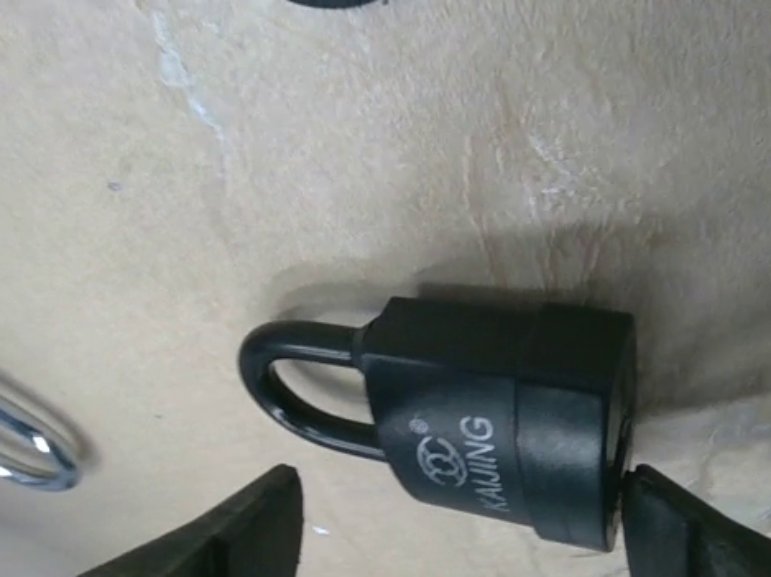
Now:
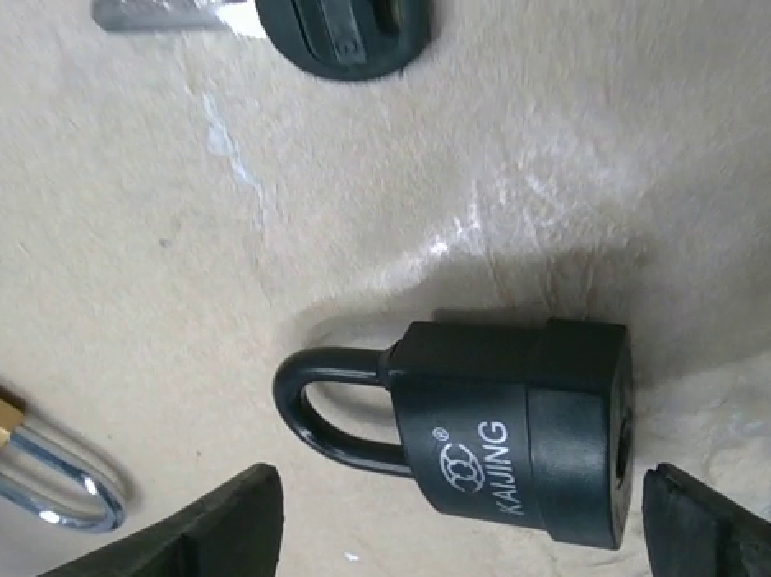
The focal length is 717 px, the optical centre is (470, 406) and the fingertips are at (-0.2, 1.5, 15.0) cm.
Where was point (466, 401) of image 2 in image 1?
[448, 392]
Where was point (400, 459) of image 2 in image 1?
[373, 442]
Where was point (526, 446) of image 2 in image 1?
[513, 443]
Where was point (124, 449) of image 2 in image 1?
[77, 407]
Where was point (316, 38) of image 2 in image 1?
out of view
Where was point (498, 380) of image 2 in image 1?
[485, 372]
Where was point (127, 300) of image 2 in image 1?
[74, 247]
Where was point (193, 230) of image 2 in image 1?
[145, 174]
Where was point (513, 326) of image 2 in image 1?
[504, 308]
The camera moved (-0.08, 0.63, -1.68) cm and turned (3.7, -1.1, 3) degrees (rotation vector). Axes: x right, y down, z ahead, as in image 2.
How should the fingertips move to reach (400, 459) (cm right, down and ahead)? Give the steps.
Same point in image 1: (373, 442)
Lens distortion: small
With the camera's turn undone = (373, 442) rotated by (-3.7, 1.1, -3) degrees = (390, 493)
Shift in y = 493 − 459 = 34 px
Pixels from centre = 493 − 406 = 87 px
Depth = (focal length × move down − pixels from centre × move ahead) / shift = (717 × 0.63 − 87 × (-1.68)) / 34 = (451.71 − (-146.16)) / 34 = 597.87 / 34 = 17.6 cm
Right of the camera = (x − centre x) × depth / focal length = (400 − 470) × 17.6 / 717 = -1.7 cm
Down from the camera = (y − centre y) × depth / focal length = (459 − 406) × 17.6 / 717 = 1.3 cm
Offset = (right, down, depth) − fingertips = (-1.7, 1.3, 17.6) − (-0.2, 1.5, 15.0) = (-1.5, -0.2, 2.6) cm
Would the fingertips close on that exact spot? no
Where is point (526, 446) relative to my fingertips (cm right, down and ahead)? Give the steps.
Same point in image 1: (513, 443)
Lens distortion: small
With the camera's turn undone = (513, 443) rotated by (-3.7, 1.1, -3) degrees = (530, 487)
Shift in y = 487 − 446 = 41 px
Pixels from centre = 487 − 406 = 81 px
Depth = (focal length × move down − pixels from centre × move ahead) / shift = (717 × 0.63 − 81 × (-1.68)) / 41 = (451.71 − (-136.08)) / 41 = 587.79 / 41 = 14.3 cm
Right of the camera = (x − centre x) × depth / focal length = (526 − 470) × 14.3 / 717 = 1.1 cm
Down from the camera = (y − centre y) × depth / focal length = (446 − 406) × 14.3 / 717 = 0.8 cm
Offset = (right, down, depth) − fingertips = (1.1, 0.8, 14.3) − (-0.2, 1.5, 15.0) = (1.3, -0.7, -0.7) cm
Would the fingertips close on that exact spot? yes
